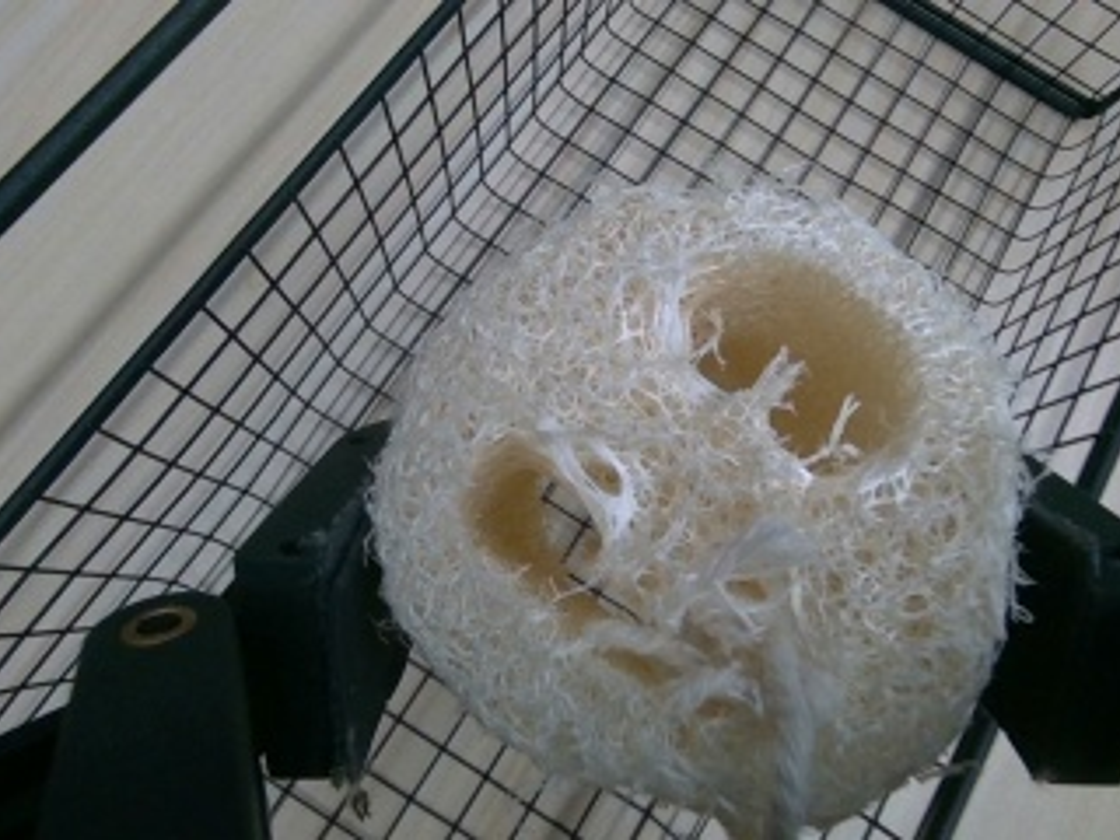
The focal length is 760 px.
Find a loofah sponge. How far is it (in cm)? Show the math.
Pixel: (705, 481)
Opposite edges: (408, 391), (1008, 594)
Size in the image = sqrt((1008 - 408)^2 + (594 - 391)^2) = 633 px
Actual size ≈ 5.9 cm
Depth = focal length * actual size / size in the image = 760 * 5.9 / 633 = 7.1 cm
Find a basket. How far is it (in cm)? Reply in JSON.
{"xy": [1027, 131], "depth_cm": 24.4}
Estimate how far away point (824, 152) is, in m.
0.235
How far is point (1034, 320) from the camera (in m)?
0.228
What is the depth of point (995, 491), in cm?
6.9
